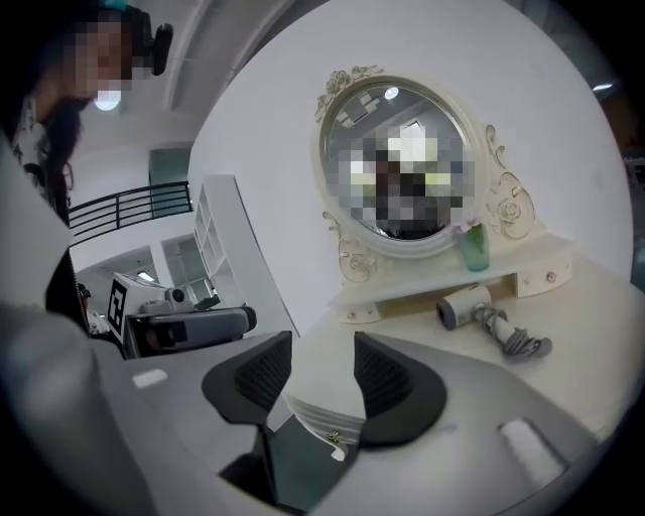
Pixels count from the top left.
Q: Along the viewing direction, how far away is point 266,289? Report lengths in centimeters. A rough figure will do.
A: The depth is 101 centimeters.
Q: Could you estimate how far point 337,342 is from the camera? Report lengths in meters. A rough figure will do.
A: 0.44 meters or so.
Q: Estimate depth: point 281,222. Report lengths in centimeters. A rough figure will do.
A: 80 centimeters, roughly.
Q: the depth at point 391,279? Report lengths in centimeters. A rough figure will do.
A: About 49 centimeters from the camera.
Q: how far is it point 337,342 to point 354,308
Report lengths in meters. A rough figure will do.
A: roughly 0.12 meters
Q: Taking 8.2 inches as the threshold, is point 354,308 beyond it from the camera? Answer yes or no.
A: yes
